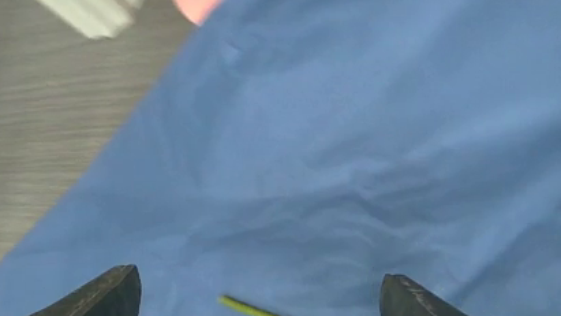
For alignment with the sheet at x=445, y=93, the direction of travel is right.
The gripper's remaining advance to be level with the sheet is 20 cm.
